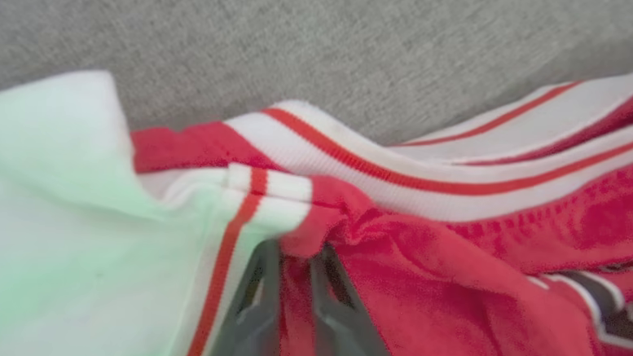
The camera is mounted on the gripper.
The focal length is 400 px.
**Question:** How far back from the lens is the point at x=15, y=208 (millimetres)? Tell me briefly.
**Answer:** About 90 millimetres from the camera.

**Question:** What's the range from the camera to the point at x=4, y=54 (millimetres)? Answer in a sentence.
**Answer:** I'd say 101 millimetres.

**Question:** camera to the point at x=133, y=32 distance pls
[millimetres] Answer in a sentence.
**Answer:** It's about 107 millimetres away.

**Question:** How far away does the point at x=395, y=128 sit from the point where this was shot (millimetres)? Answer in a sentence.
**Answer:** The point at x=395, y=128 sits about 121 millimetres away.

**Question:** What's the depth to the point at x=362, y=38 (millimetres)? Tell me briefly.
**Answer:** Roughly 118 millimetres from the viewpoint.

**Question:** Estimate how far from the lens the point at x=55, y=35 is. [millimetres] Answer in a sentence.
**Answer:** I'd estimate 103 millimetres.

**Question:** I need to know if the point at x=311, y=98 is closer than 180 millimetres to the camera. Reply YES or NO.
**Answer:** YES

